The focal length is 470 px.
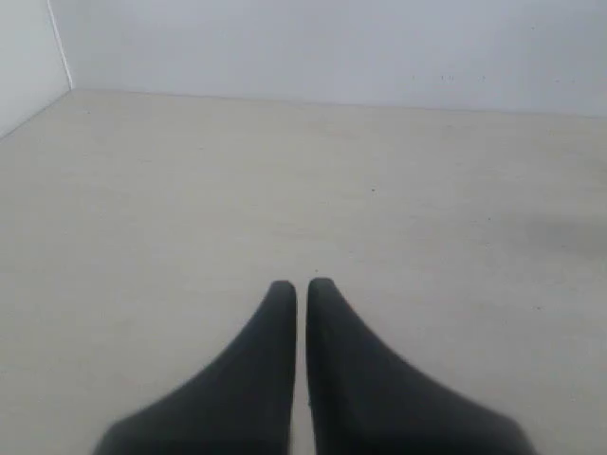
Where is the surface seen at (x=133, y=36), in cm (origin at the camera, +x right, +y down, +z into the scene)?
(-24.1, -24.4, 67.5)

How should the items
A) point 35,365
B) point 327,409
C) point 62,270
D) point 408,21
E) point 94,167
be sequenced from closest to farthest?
1. point 327,409
2. point 35,365
3. point 62,270
4. point 94,167
5. point 408,21

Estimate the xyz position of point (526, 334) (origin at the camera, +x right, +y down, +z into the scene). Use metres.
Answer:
(0.162, 0.092, 0.339)

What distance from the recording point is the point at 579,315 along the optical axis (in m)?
0.354

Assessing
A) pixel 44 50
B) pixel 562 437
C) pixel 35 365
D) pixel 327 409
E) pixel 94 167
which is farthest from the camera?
pixel 44 50

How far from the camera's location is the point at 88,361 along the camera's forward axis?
1.050ft

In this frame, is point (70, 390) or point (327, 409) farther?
point (70, 390)

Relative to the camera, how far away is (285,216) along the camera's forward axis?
1.501 feet

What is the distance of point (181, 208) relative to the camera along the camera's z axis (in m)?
0.470

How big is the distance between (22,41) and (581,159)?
0.722 metres

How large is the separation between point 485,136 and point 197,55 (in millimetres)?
412

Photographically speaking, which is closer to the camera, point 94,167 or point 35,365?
point 35,365

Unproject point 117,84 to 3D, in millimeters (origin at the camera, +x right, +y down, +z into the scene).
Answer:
(-284, -187, 724)

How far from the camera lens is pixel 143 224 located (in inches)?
17.61

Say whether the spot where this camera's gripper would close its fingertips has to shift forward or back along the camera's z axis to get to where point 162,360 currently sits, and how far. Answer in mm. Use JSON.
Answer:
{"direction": "forward", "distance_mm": 201}

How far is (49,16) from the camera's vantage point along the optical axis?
674 mm

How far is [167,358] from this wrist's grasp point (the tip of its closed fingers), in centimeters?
23.4

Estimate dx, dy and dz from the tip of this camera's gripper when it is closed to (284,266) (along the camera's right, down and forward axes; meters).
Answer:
(-0.017, 0.020, 0.278)

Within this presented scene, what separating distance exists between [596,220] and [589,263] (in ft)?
0.238

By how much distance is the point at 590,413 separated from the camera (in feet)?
0.944

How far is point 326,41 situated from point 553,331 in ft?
1.494

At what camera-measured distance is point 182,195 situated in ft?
1.599

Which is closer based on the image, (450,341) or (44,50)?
(450,341)

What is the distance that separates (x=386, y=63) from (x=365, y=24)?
0.059 meters

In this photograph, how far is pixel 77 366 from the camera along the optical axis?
31.6 centimetres

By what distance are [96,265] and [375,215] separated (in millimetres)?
257

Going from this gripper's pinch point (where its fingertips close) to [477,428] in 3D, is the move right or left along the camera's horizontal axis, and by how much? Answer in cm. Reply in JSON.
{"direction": "right", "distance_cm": 1.8}
